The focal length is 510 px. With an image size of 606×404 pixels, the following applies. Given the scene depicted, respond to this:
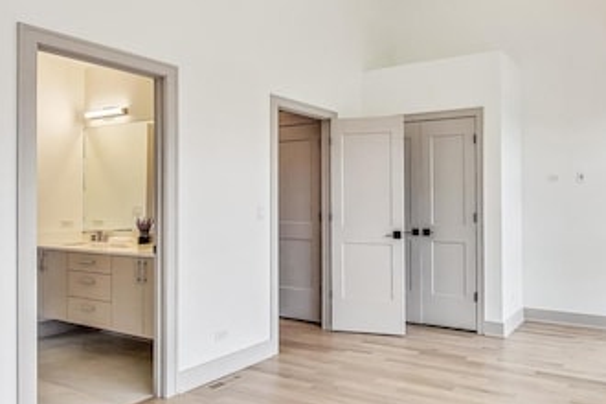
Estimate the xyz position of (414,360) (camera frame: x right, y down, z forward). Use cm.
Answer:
(93, 132, 406)

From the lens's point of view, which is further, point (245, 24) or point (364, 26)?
point (364, 26)

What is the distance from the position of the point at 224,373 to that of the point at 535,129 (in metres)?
3.86

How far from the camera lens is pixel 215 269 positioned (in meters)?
3.99

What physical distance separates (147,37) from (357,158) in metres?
2.27

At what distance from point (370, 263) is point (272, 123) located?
167cm

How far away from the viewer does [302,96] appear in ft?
15.7

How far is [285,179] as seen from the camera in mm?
5902

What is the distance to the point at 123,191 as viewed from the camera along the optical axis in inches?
218

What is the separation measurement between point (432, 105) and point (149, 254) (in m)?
2.97

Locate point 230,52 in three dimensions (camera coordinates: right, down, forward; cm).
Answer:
(-51, -113, 413)

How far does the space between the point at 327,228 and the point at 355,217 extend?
346 mm

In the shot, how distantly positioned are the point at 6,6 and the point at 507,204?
4058mm

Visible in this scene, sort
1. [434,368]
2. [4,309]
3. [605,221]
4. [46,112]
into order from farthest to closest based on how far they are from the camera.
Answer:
[46,112] > [605,221] > [434,368] > [4,309]

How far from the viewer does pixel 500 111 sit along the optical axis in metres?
4.67

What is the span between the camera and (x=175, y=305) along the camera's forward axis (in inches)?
145

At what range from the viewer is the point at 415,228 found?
531 centimetres

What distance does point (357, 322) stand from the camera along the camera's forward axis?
508cm

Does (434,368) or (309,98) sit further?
(309,98)

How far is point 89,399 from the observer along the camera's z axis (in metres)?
3.66

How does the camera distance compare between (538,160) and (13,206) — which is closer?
(13,206)

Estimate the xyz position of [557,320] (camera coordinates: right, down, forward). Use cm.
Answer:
(268, 125, 493)

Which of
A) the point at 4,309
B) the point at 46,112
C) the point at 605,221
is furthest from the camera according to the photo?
the point at 46,112
